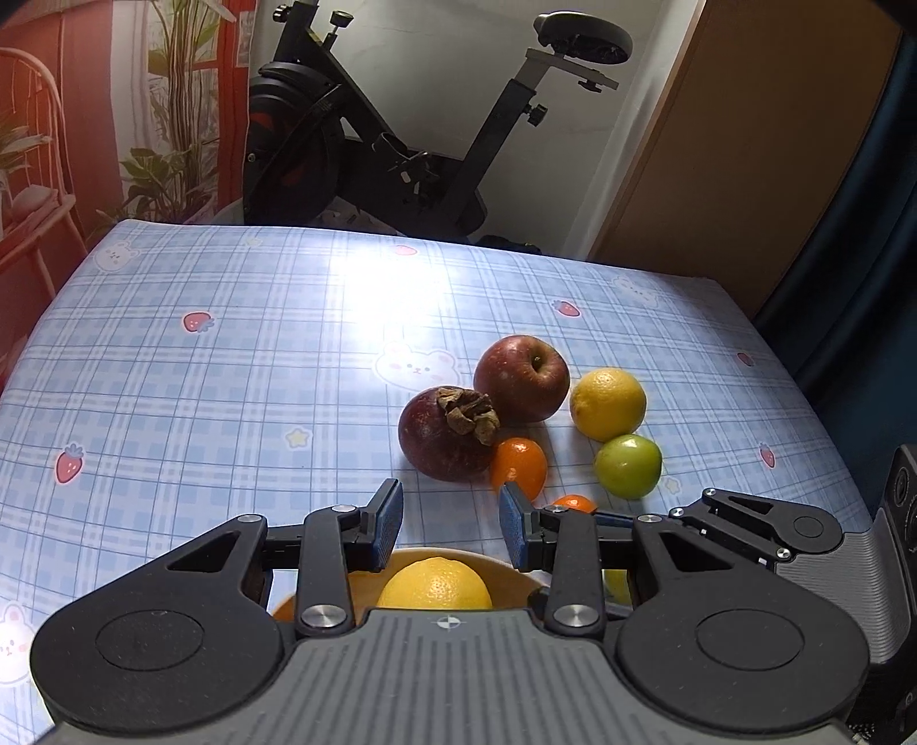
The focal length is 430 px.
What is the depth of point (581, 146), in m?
1.045
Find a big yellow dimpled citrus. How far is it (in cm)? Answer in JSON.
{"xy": [609, 399], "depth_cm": 28.9}
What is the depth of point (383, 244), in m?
0.438
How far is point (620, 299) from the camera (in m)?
0.474
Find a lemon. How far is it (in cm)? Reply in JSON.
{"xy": [437, 583], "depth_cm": 17.1}
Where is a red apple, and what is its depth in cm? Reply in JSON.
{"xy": [523, 376], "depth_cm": 27.5}
